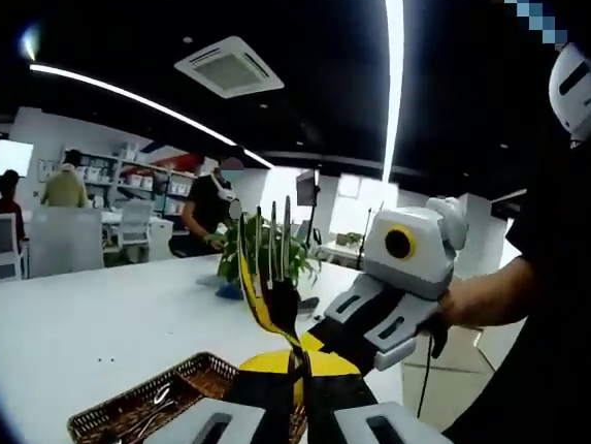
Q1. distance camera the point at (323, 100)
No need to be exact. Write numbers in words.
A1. Two hundred seventy-nine centimetres

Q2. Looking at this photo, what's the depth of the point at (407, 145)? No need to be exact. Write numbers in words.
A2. Three hundred thirty-three centimetres

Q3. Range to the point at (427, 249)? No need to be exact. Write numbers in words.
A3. Thirteen centimetres

